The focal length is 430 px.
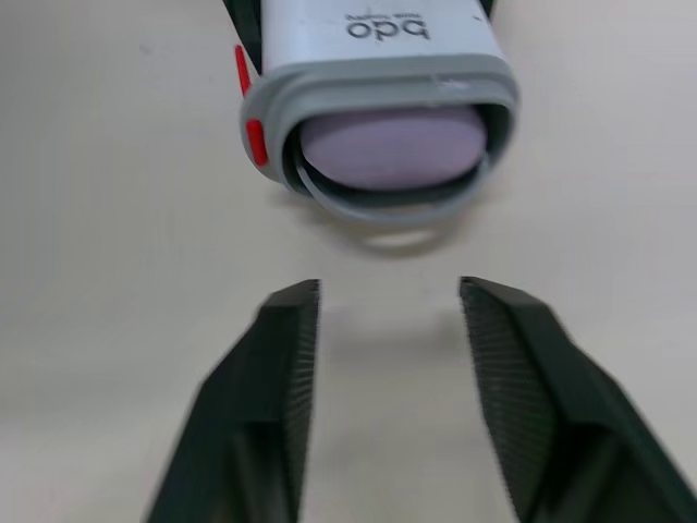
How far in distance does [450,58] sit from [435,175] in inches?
1.22

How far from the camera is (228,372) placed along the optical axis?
0.232 feet

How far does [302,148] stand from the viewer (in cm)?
11.9

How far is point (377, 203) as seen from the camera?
13.0cm

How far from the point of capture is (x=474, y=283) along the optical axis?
0.108 m

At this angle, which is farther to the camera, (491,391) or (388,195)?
(388,195)

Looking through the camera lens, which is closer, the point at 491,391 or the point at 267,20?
the point at 491,391

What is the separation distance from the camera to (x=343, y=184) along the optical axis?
12.9 cm

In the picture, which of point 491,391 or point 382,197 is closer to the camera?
point 491,391

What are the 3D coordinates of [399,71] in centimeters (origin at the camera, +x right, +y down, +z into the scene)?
(1.2, -4.9, 11.0)

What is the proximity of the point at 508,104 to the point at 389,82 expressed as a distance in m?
0.033

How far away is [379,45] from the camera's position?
0.366 ft

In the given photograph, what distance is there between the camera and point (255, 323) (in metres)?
0.078

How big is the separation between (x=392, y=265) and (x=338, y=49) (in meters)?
0.069

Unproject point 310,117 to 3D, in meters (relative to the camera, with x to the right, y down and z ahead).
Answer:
(-0.011, -0.038, 0.112)

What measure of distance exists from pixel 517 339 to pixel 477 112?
74 millimetres

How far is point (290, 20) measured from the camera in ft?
0.386
